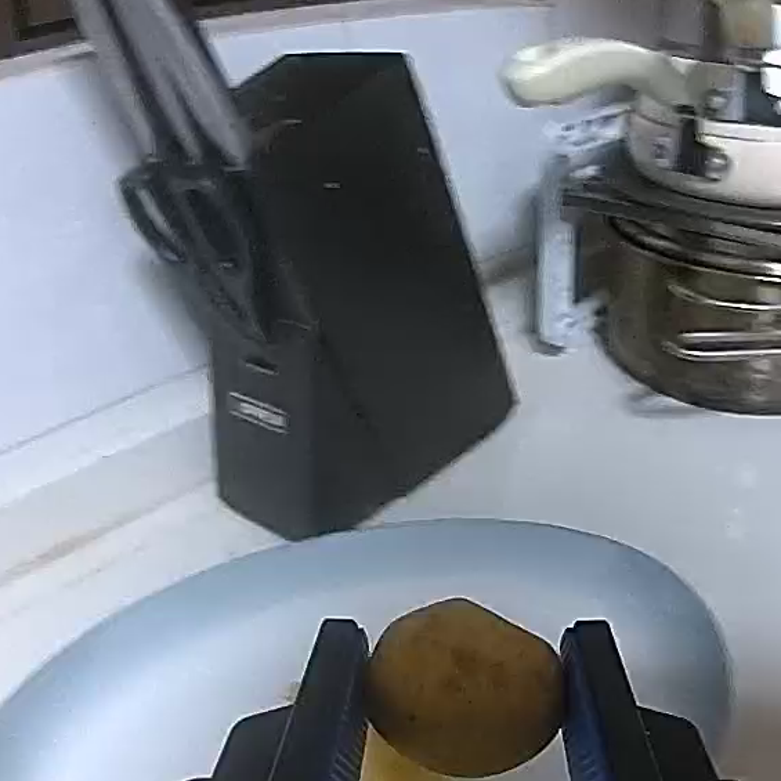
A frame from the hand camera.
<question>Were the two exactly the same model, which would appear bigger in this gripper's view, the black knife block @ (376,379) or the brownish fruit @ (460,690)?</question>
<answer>the brownish fruit</answer>
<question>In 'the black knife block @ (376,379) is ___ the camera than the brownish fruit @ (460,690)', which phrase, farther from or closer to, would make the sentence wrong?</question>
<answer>closer to</answer>
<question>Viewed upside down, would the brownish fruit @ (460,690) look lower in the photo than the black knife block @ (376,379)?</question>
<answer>no</answer>
